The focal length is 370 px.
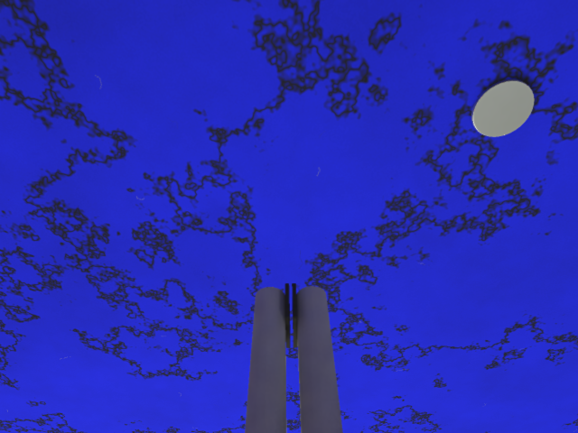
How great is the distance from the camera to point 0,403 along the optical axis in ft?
1.051

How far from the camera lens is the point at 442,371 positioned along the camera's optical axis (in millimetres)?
281

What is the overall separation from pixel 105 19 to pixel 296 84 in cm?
7.8

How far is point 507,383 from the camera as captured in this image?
0.290m

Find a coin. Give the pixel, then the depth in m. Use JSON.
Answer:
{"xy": [502, 107], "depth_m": 0.159}

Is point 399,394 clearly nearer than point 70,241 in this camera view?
No

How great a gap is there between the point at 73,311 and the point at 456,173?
9.77 inches

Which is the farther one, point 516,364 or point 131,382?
point 131,382

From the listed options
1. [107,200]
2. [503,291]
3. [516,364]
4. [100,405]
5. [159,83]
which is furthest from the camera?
[100,405]

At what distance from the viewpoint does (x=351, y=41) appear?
0.146 metres

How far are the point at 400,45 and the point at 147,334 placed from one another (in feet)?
0.773

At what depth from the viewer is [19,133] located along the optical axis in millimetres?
171

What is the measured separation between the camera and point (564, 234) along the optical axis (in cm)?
20.2

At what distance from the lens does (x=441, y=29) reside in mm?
143

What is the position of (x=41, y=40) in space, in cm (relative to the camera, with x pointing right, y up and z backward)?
(-9.8, 7.0, -14.7)

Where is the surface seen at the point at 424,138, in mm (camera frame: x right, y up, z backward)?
(62, 36, -170)

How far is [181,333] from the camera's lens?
258 mm
